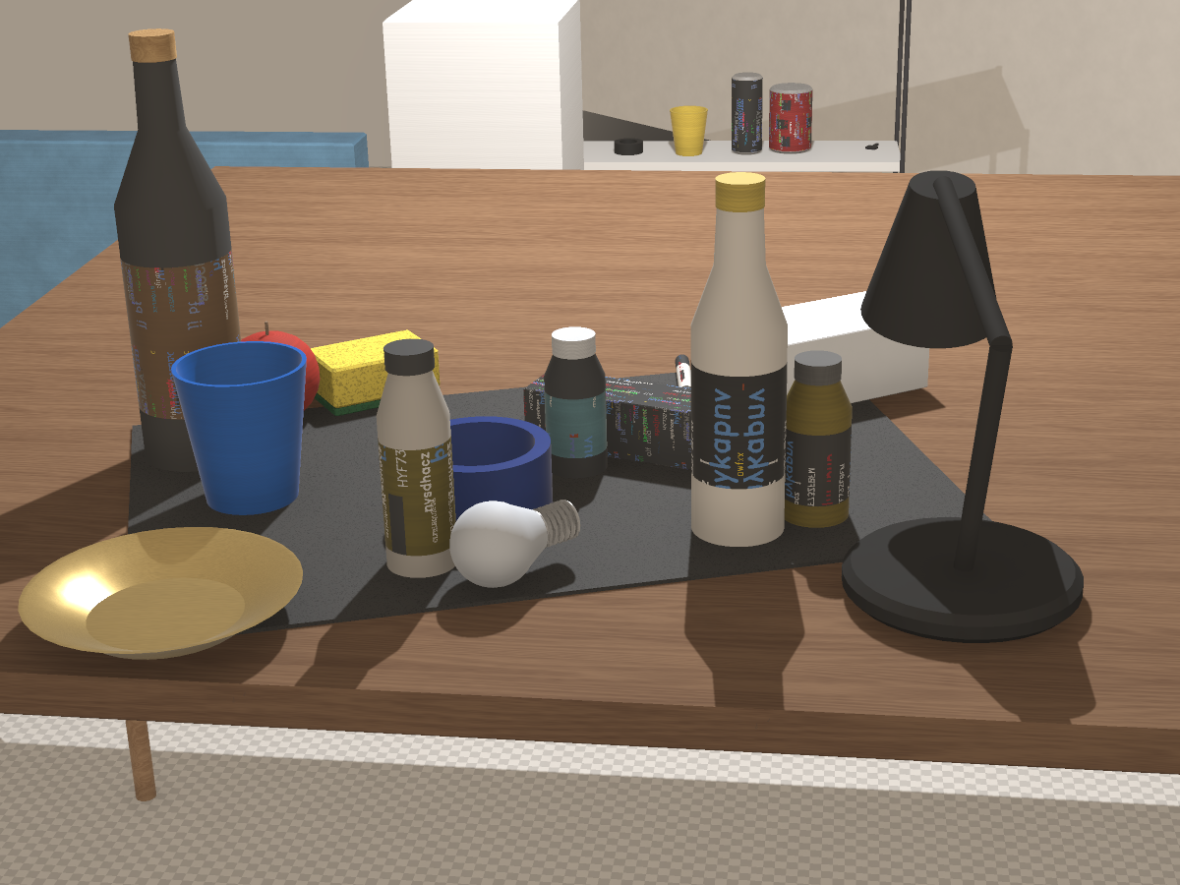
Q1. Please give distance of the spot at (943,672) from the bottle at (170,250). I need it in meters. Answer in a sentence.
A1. As the crow flies, the spot at (943,672) to the bottle at (170,250) is 0.59 m.

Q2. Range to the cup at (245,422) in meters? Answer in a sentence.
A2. The cup at (245,422) is at a depth of 1.19 m.

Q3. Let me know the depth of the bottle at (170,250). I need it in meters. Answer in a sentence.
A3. The depth at the bottle at (170,250) is 1.23 m.

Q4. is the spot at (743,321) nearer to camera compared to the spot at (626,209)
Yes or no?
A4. yes

